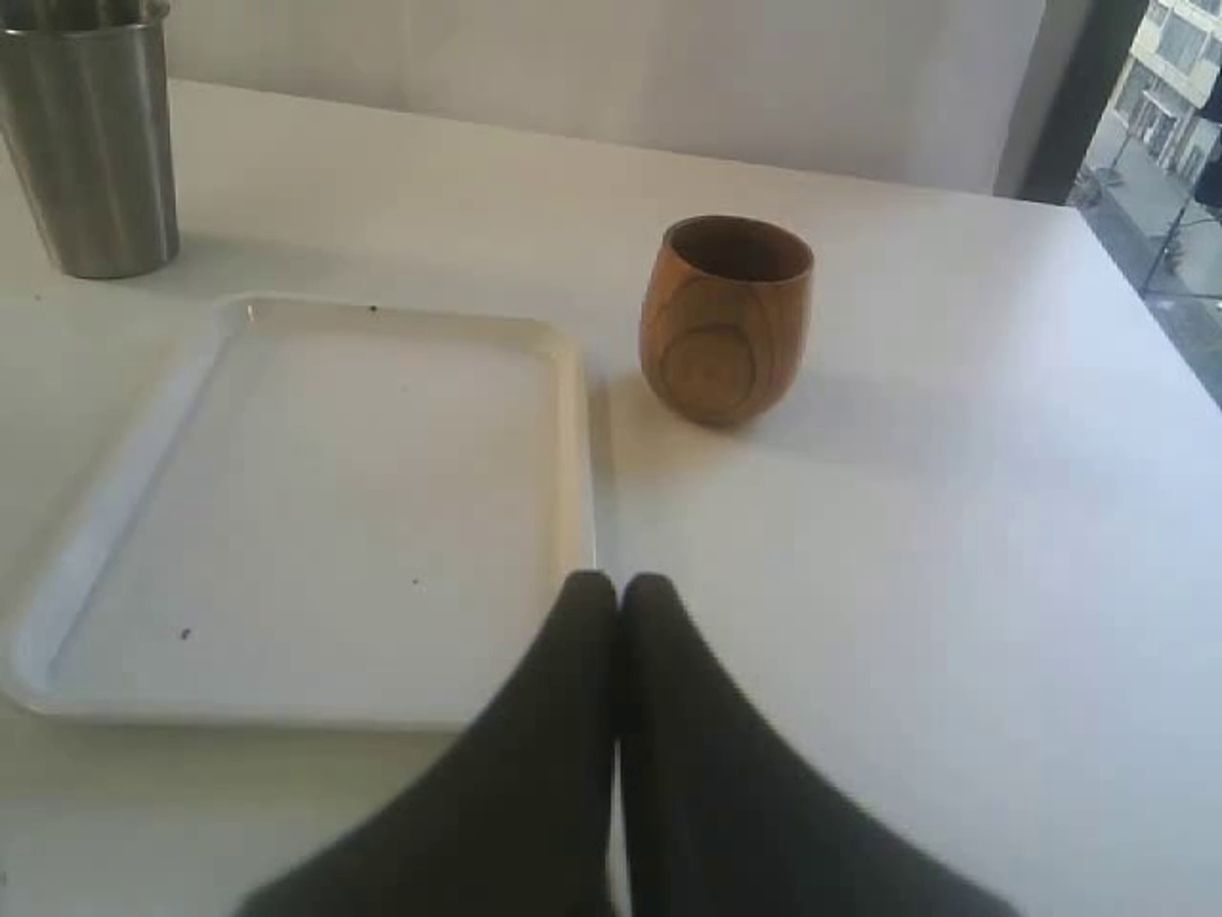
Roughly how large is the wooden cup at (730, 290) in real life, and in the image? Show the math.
Real size ≈ 10.1 cm
Edge pixels: (708, 422), (742, 219)
Size in the image = √((742 − 708)² + (422 − 219)²) = 206 px
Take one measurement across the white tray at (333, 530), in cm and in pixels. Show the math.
Real size ≈ 18.3 cm
Edge pixels: (82, 504), (590, 519)
Size in the image = √((590 − 82)² + (519 − 504)²) = 508 px
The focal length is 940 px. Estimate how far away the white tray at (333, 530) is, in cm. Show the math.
Depth = focal length × real size ÷ size in the image = 940 × 18.3 ÷ 508 = 33.9 cm
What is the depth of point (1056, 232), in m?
0.681
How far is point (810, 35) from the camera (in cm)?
67.6
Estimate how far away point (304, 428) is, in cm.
40.1
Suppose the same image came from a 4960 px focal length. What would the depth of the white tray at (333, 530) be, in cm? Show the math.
Depth = focal length × real size ÷ size in the image = 4960 × 18.3 ÷ 508 = 178.7 cm
